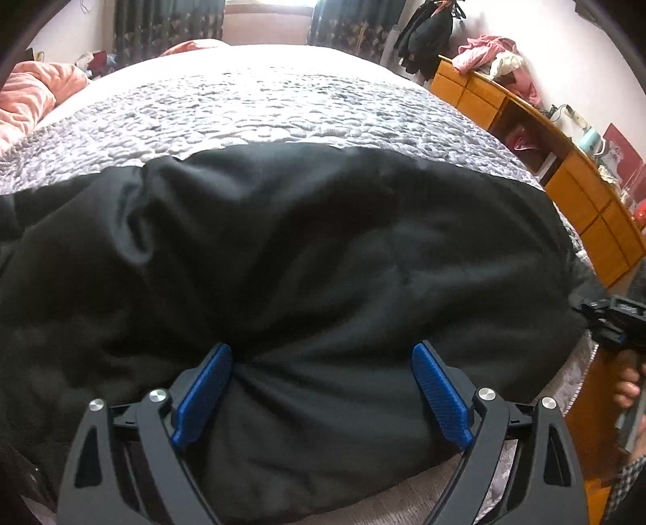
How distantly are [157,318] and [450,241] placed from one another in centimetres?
16.7

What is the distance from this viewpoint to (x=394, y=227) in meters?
0.139

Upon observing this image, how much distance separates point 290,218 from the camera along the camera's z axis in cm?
11.5

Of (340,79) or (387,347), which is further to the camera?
(340,79)

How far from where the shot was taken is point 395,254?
0.132 meters

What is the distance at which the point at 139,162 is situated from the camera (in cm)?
16.0

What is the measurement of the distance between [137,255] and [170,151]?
141 millimetres

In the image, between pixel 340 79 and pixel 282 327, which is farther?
pixel 340 79

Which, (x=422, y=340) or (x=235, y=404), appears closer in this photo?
(x=235, y=404)

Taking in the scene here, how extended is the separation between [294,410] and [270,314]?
4.5 cm

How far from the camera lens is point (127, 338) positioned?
0.089 metres

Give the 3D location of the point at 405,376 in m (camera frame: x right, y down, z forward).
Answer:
(0.040, 0.049, 0.108)

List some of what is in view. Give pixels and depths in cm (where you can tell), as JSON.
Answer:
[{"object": "grey quilted bed", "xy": [275, 105], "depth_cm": 25.0}, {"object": "pink duvet", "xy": [28, 97]}, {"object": "orange wooden cabinet", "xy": [565, 170]}]

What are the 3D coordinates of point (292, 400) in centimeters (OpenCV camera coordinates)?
(-1.3, 5.4, 9.8)

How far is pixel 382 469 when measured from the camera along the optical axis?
83 millimetres

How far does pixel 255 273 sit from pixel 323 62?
0.732 m

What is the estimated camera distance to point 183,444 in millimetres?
52

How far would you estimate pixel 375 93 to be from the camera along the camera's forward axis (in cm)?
36.6
